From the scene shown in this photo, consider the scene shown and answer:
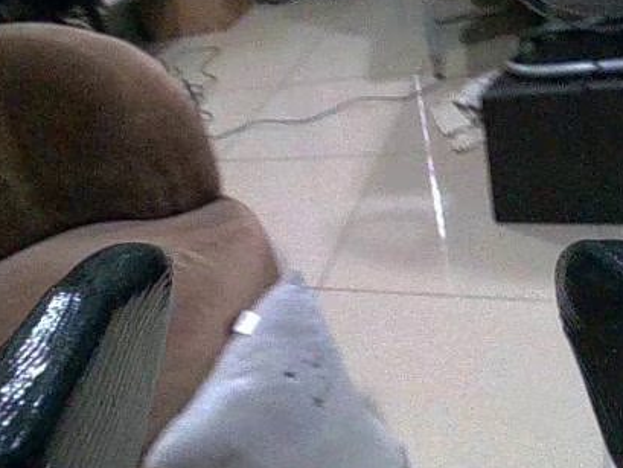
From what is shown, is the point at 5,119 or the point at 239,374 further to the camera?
the point at 5,119

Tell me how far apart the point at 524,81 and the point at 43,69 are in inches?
32.90

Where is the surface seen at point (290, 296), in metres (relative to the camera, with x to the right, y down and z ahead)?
(-0.026, 0.073, 0.737)

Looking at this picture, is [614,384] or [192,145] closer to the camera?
[614,384]

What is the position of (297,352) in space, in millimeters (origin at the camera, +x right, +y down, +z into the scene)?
(-16, 134, 708)

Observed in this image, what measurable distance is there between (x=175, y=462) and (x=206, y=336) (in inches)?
6.35

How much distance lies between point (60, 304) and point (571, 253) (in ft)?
0.252

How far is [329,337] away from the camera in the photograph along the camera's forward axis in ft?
2.489

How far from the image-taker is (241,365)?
2.252 feet

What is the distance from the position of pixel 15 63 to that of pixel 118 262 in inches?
39.15

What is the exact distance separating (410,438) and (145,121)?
63.1cm

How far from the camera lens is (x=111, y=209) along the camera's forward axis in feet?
3.321

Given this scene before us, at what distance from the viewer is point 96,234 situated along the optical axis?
0.986 meters

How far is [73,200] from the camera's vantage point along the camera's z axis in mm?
1022

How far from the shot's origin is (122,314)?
80 mm

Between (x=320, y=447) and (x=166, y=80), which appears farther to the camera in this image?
(x=166, y=80)

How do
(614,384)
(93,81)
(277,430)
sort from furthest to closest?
(93,81)
(277,430)
(614,384)

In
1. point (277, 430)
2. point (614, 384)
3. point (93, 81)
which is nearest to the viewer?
point (614, 384)

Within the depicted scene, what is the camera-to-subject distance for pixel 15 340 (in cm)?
7.1

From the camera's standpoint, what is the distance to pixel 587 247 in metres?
0.095

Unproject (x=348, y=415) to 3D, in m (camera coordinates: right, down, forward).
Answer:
(0.044, 0.218, 0.756)

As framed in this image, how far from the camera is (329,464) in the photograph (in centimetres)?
73.2
